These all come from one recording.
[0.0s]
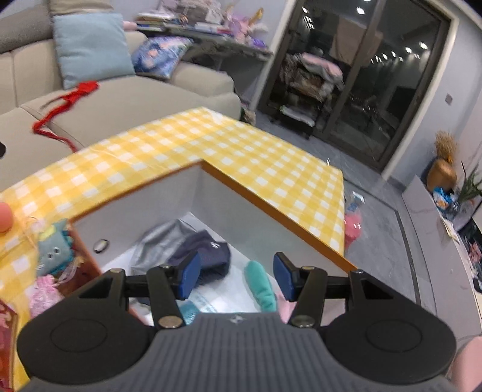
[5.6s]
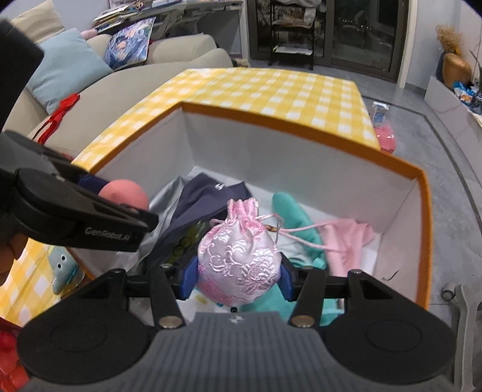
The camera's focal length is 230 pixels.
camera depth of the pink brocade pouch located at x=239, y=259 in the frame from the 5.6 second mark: 0.1m
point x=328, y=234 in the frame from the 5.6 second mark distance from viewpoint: 0.2m
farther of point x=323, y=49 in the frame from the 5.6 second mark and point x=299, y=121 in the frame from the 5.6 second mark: Point x=323, y=49 in the frame from the 5.6 second mark
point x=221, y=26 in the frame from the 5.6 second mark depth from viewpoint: 1.8m
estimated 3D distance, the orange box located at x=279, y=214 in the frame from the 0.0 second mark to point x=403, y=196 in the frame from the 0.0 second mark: 2.3m
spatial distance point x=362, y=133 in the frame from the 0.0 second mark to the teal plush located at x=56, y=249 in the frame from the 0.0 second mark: 2.6m
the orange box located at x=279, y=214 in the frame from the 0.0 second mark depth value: 0.3m
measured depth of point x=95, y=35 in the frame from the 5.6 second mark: 0.9m
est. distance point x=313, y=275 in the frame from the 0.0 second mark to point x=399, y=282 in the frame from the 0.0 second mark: 1.3m
